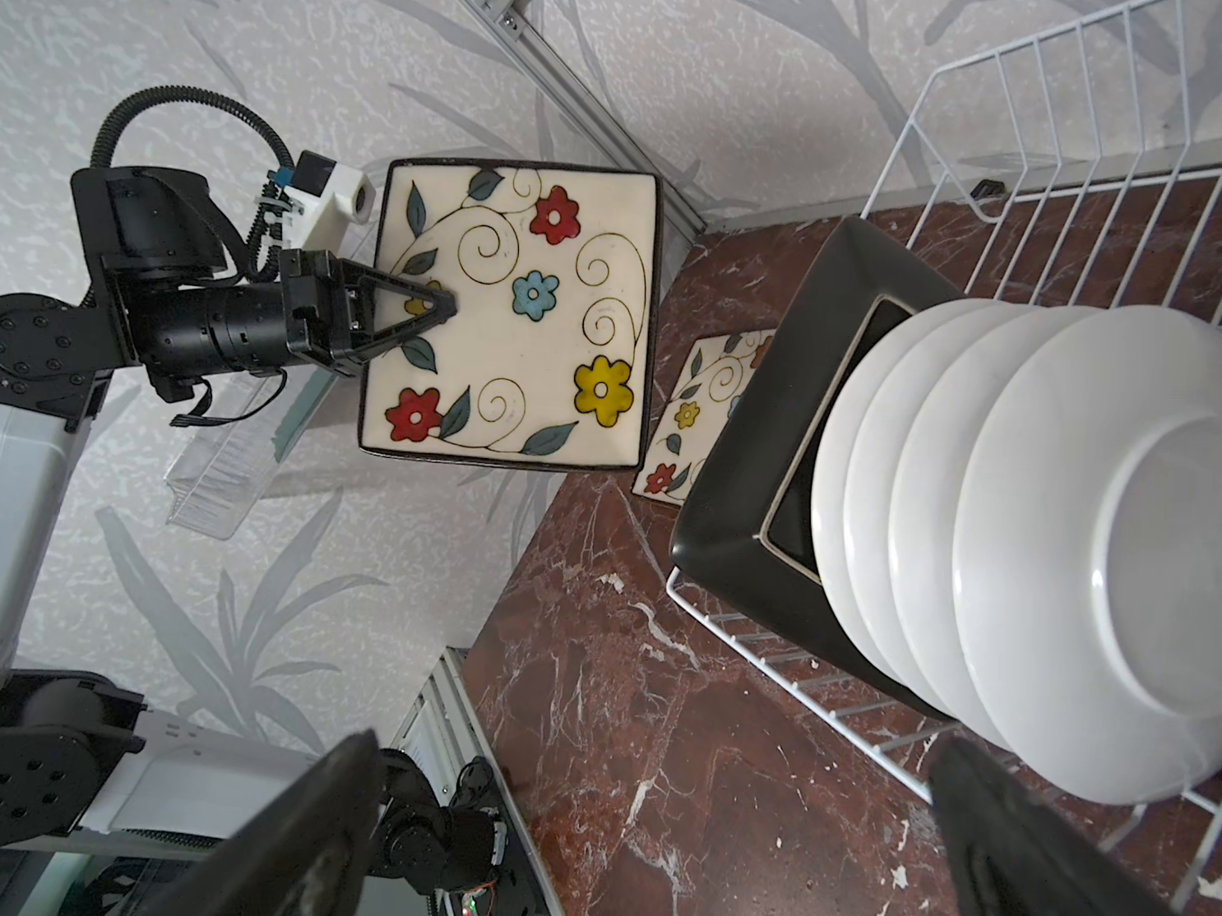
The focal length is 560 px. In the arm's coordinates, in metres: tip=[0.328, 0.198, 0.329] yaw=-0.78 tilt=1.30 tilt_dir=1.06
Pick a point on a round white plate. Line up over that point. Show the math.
Round white plate: pixel (1137, 518)
Where the gripper would land: (1092, 889)
Error right in the image: about 0.088 m
Error up in the image: about 0.093 m
Image right, in the arm's axes = (cos(yaw), sin(yaw)) = (cos(-0.78), sin(-0.78)) = (0.711, -0.703)
Image up, in the arm's axes = (-sin(yaw), cos(yaw)) = (0.703, 0.711)
Move = error right * image right + error up * image up = 0.088 * (0.711, -0.703) + 0.093 * (0.703, 0.711) = (0.128, 0.004) m
New position = tip + move = (0.328, 0.198) + (0.128, 0.004) = (0.456, 0.202) m
Distance to move = sqrt(0.128^2 + 0.004^2) = 0.128 m
Lined up already (within 0.02 m)? 0.128 >= 0.02, so no
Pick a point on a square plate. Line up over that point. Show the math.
Square plate: pixel (523, 385)
Where the gripper would land: (1092, 889)
Error right in the image: about -0.190 m
Error up in the image: about 0.280 m
Image right, in the arm's axes = (cos(yaw), sin(yaw)) = (cos(-0.78), sin(-0.78)) = (0.711, -0.703)
Image up, in the arm's axes = (-sin(yaw), cos(yaw)) = (0.703, 0.711)
Move = error right * image right + error up * image up = -0.190 * (0.711, -0.703) + 0.280 * (0.703, 0.711) = (0.062, 0.333) m
New position = tip + move = (0.328, 0.198) + (0.062, 0.333) = (0.390, 0.531) m
Distance to move = sqrt(0.062^2 + 0.333^2) = 0.339 m
Lined up already (within 0.02 m)? 0.339 >= 0.02, so no
